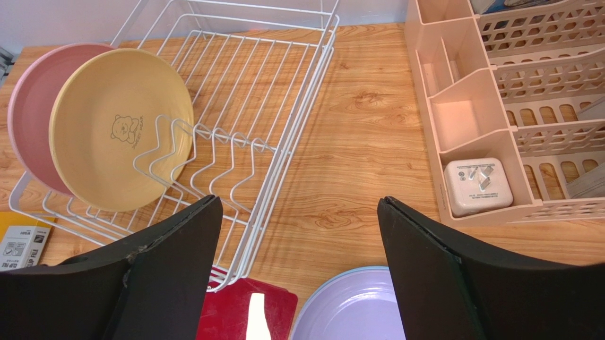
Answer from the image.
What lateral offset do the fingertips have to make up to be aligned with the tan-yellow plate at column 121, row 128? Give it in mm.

220 mm to the left or so.

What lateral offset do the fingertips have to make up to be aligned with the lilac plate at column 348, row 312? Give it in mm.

56 mm to the right or so.

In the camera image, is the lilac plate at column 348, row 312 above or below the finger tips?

The lilac plate at column 348, row 312 appears below the finger tips in the camera image.

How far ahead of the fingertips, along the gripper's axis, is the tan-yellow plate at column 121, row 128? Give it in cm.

Still 19.5 cm.

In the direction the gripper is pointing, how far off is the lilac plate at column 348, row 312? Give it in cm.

1.1 cm along the approach axis.

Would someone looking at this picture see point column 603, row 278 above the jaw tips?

No.

